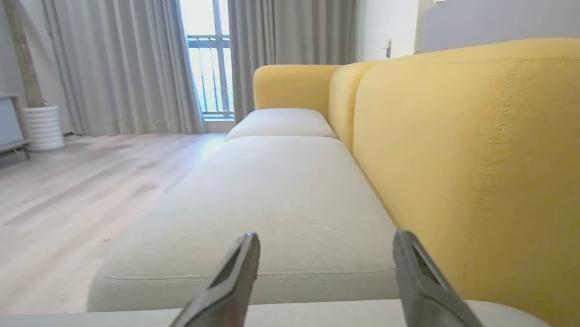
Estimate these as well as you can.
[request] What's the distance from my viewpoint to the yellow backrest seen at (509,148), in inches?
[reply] 16.0 in
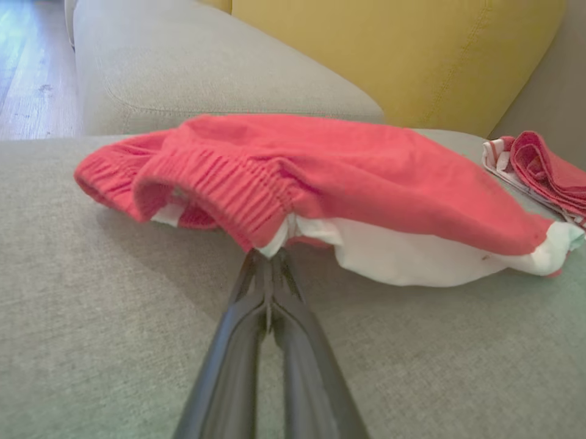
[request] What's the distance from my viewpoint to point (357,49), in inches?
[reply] 29.8 in
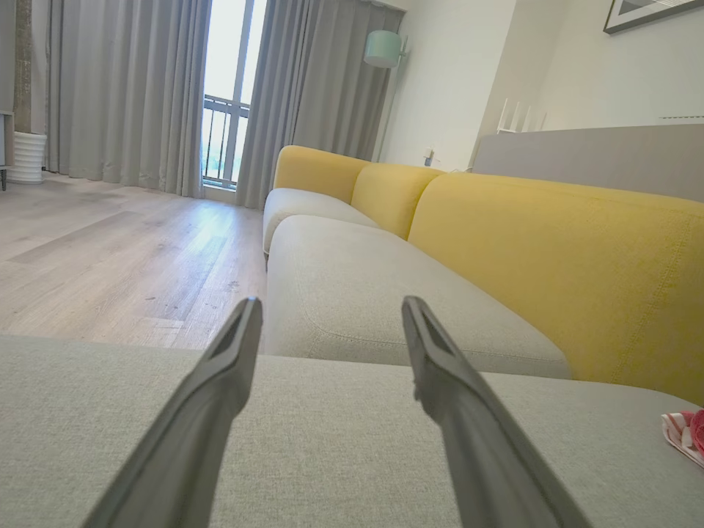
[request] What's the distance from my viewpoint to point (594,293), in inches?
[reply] 29.4 in
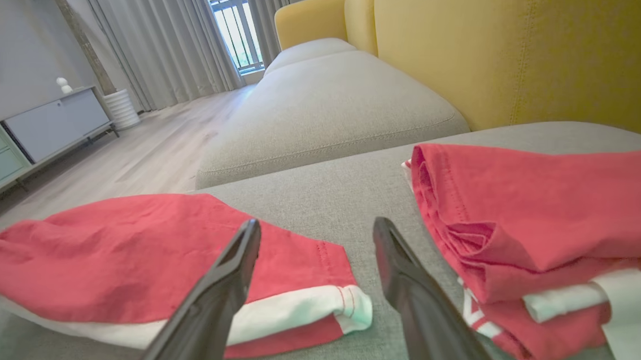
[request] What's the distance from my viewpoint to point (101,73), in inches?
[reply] 107.8 in
